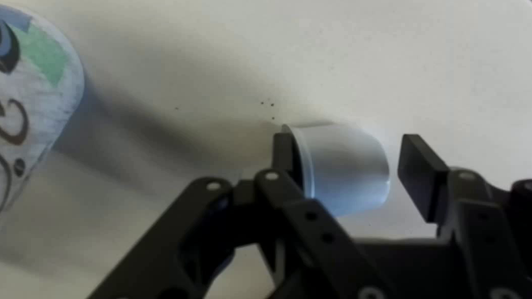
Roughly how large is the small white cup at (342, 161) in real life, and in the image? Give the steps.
Real size ≈ 4.3 cm
Endpoints: (334, 123), (353, 213)
Size in the image = √((353 - 334)² + (213 - 123)²) = 92 px
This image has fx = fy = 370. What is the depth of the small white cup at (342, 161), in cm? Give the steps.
Depth = focal length × real size / size in the image = 370 × 4.3 / 92 = 17.3 cm
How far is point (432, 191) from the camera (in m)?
0.133
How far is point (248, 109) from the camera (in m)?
0.185
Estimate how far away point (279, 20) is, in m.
0.168
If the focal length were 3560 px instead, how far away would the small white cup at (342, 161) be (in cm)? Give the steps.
Depth = focal length × real size / size in the image = 3560 × 4.3 / 92 = 166.4 cm
